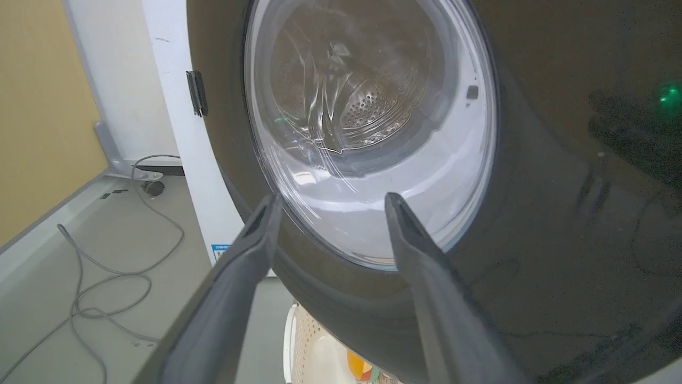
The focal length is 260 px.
What's the distance from my viewpoint to the surface at (84, 342)? A rough figure will do.
around 52 cm
How far is the surface at (49, 257) from where the picture was taken? A rough figure will do.
around 69 cm
Compute the depth of the surface at (143, 247) in camera coordinates. A rough figure will do.
around 75 cm
From the camera, how far is the surface at (87, 135)? A rough figure will do.
around 85 cm
What's the distance between the surface at (216, 199) and the surface at (49, 125)? A rough figure will do.
around 67 cm
Work out how much farther the surface at (49, 125) lies from the camera than the surface at (216, 199) does. A rough figure will do.
around 21 cm
